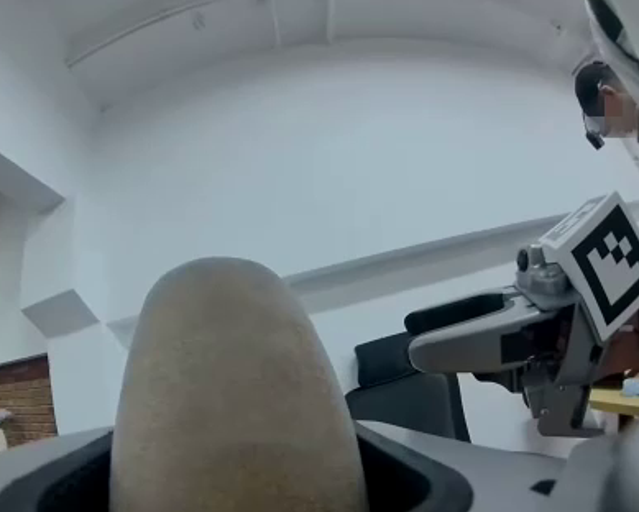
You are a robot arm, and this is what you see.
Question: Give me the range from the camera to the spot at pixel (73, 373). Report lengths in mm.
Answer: approximately 655 mm

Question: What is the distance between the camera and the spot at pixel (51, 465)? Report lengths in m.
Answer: approximately 0.024 m

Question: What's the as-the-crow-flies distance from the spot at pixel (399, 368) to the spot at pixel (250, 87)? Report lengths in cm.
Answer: approximately 168.3 cm

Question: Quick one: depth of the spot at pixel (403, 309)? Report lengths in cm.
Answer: approximately 111.5 cm

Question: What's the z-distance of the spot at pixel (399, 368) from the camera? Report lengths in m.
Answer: approximately 0.916 m

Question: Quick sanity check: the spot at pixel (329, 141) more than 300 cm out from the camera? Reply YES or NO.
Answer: NO

